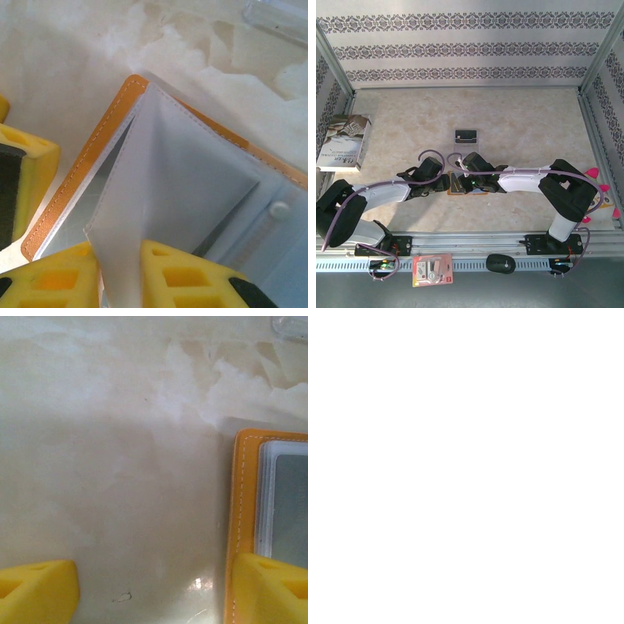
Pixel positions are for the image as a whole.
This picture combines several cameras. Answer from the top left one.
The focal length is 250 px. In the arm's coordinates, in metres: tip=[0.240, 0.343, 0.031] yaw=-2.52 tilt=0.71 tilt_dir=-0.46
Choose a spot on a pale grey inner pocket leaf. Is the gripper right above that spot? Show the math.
Pale grey inner pocket leaf: at (170, 186)
Spot straight below the gripper: (121, 252)
Gap right in the image ≈ 0.018 m
Gap up in the image ≈ 0.024 m
Image right, in the arm's axes = (cos(yaw), sin(yaw)) = (cos(-2.52), sin(-2.52)) = (-0.813, -0.582)
Image up, in the arm's axes = (-sin(yaw), cos(yaw)) = (0.582, -0.813)
Move = gap right · image right + gap up · image up = 0.018 · (-0.813, -0.582) + 0.024 · (0.582, -0.813) = (-0.001, -0.030) m
Target = tip + move = (0.240, 0.343) + (-0.001, -0.030) = (0.239, 0.313) m
Length of the move = √((-0.001)² + (-0.030)²) = 0.030 m
Lined up (within 0.02 m)? 0.030 ≥ 0.02, so no
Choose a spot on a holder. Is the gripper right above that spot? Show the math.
Holder: at (81, 170)
Spot straight below the gripper: (121, 252)
Gap right in the image ≈ -0.026 m
Gap up in the image ≈ 0.032 m
Image right, in the arm's axes = (cos(yaw), sin(yaw)) = (cos(-2.52), sin(-2.52)) = (-0.813, -0.582)
Image up, in the arm's axes = (-sin(yaw), cos(yaw)) = (0.582, -0.813)
Move = gap right · image right + gap up · image up = -0.026 · (-0.813, -0.582) + 0.032 · (0.582, -0.813) = (0.040, -0.011) m
Target = tip + move = (0.240, 0.343) + (0.040, -0.011) = (0.280, 0.332) m
Length of the move = √(0.040² + (-0.011)²) = 0.041 m
Lined up (within 0.02 m)? 0.041 ≥ 0.02, so no
